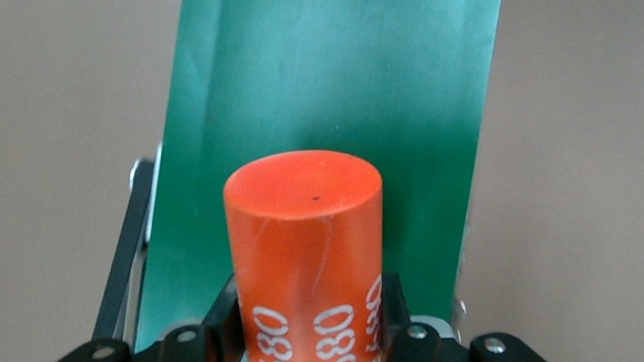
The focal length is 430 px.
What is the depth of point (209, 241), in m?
0.206
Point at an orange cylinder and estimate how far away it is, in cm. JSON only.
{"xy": [302, 209], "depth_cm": 10.7}
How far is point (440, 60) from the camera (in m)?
0.197
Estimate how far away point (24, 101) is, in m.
0.276
